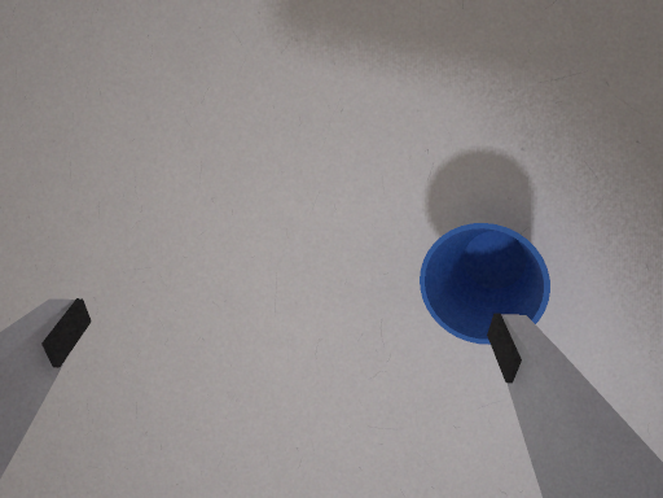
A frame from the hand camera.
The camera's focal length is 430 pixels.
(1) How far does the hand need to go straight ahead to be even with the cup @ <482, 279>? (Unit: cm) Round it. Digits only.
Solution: 16
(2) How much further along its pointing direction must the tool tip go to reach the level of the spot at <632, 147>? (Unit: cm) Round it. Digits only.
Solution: 17
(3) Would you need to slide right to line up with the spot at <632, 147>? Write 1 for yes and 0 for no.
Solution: 1
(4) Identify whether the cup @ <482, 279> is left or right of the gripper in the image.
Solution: right
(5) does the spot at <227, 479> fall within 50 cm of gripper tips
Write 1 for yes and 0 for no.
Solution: 1
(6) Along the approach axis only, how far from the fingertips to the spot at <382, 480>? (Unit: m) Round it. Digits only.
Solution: 0.12
